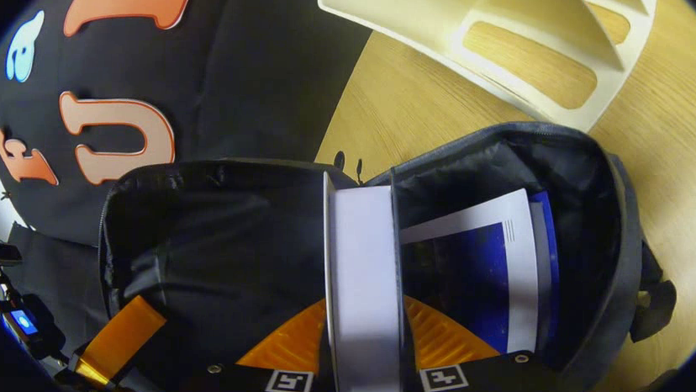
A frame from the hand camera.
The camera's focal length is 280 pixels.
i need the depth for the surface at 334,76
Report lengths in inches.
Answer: Somewhere near 21.4 inches.
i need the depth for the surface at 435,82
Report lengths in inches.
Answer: Somewhere near 12.1 inches.
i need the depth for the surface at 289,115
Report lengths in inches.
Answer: Somewhere near 23.0 inches.
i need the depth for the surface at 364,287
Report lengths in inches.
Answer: Somewhere near 4.7 inches.
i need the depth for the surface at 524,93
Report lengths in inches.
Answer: Somewhere near 7.3 inches.
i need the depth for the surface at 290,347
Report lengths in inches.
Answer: Somewhere near 3.7 inches.
